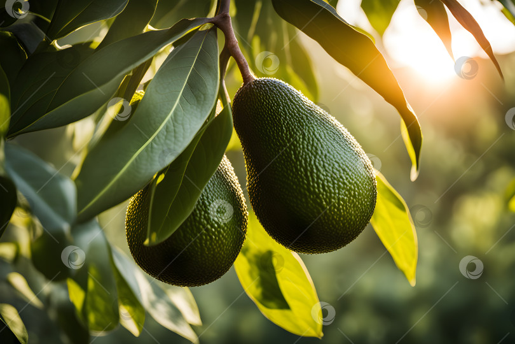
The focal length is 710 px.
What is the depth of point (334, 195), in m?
0.406
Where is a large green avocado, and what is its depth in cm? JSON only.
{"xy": [301, 168], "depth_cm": 40.6}
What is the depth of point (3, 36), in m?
0.466
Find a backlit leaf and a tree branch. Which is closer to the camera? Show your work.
Backlit leaf: pixel (95, 79), depth ≈ 35.9 cm
Tree branch: pixel (231, 41), depth ≈ 43.8 cm
Compare the depths: 35.9 < 43.8
Closer: backlit leaf
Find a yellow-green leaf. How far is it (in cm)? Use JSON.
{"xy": [278, 283], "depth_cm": 52.7}
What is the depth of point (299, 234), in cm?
41.2
